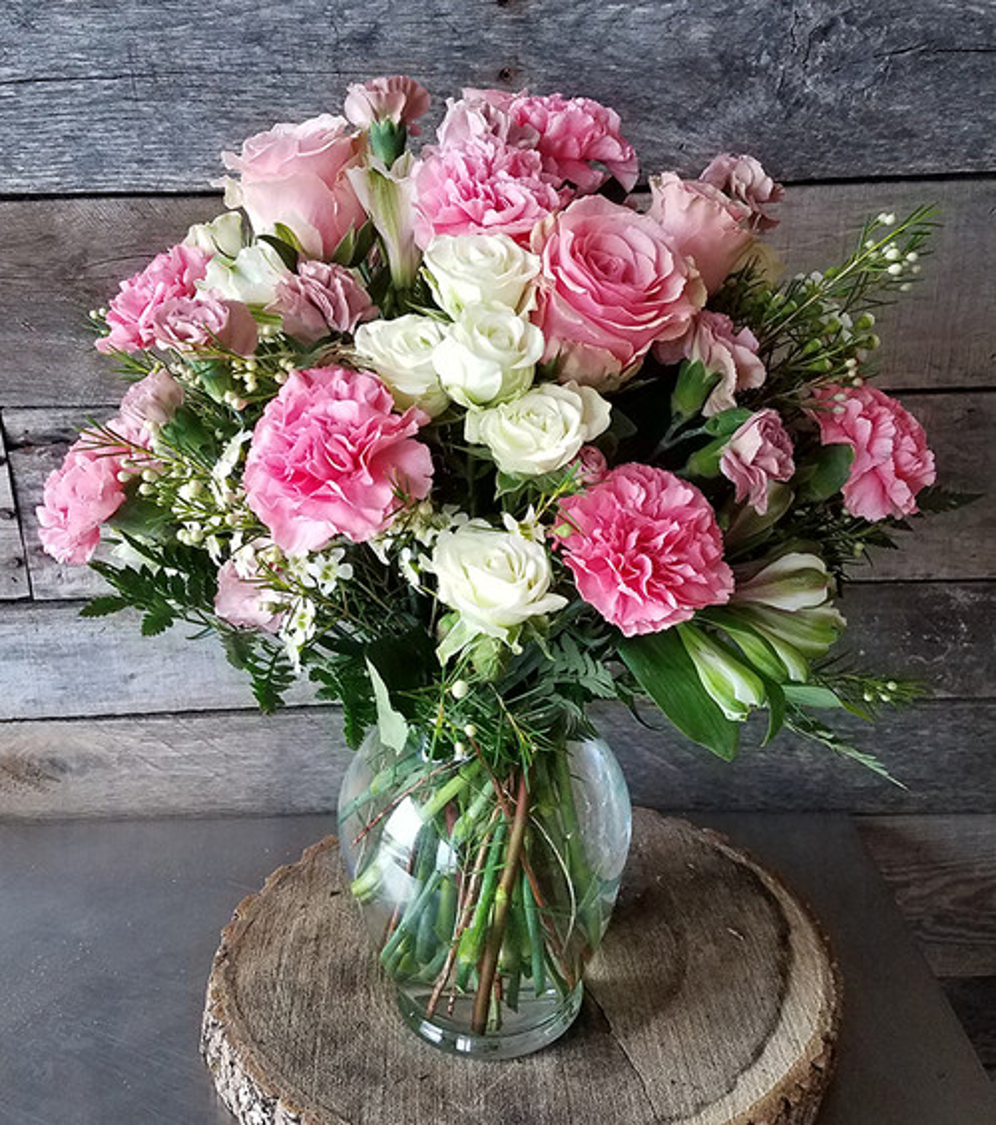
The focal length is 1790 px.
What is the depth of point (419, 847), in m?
0.873
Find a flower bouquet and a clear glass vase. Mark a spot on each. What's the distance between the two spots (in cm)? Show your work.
Flower bouquet: pixel (495, 492), depth ≈ 79.2 cm
Clear glass vase: pixel (487, 887), depth ≈ 85.8 cm
Offset in the image plane ≈ 18.7 cm
Depth offset = 85.8 − 79.2 = 6.6 cm
Straight-line distance = √(offset in the image plane² + depth offset²) = √(18.7² + 6.6²) = 19.8 cm
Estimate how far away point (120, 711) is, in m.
1.124
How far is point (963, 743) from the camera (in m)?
1.141
